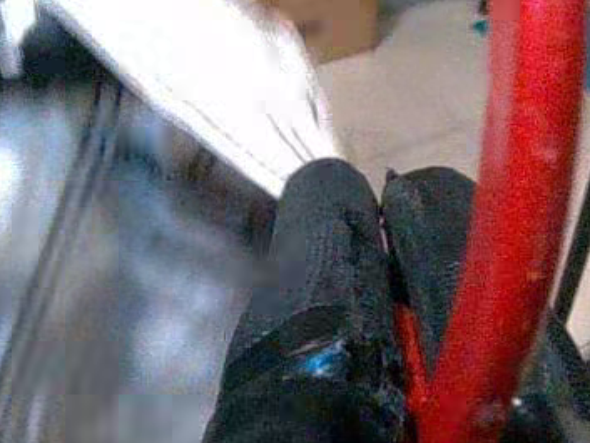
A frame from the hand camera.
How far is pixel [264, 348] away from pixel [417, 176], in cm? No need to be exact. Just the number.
4

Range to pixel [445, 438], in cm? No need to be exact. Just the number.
6

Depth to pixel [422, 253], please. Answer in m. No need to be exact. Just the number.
0.07

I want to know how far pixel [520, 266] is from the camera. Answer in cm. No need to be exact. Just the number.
6

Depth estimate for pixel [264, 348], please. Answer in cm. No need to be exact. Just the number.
6

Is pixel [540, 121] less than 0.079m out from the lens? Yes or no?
Yes.

